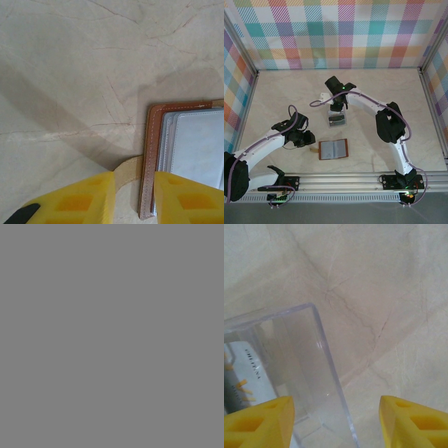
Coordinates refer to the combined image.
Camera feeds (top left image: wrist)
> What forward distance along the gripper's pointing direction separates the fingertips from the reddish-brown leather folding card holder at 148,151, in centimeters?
5.3 centimeters
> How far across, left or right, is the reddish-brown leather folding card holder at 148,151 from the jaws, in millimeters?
right: 11 millimeters
